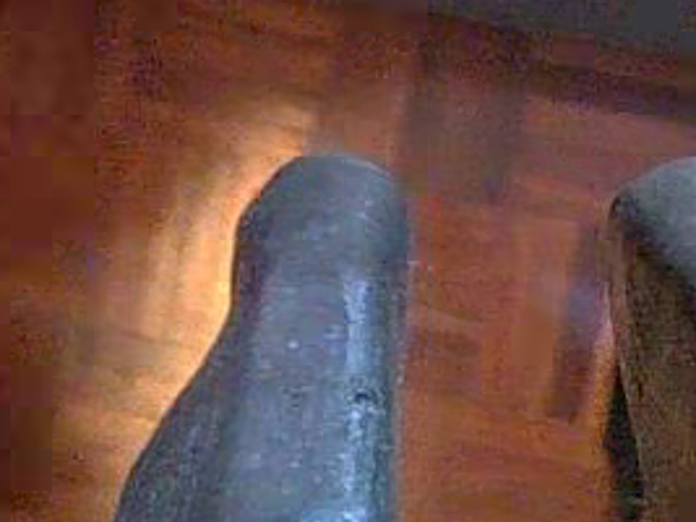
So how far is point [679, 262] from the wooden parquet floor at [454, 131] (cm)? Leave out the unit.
59.5
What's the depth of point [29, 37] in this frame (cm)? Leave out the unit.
69.7
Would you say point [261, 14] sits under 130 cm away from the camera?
yes
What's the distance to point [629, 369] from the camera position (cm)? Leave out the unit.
9.7
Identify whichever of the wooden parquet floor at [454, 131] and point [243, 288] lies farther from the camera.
wooden parquet floor at [454, 131]
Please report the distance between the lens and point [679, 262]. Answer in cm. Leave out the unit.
7.9
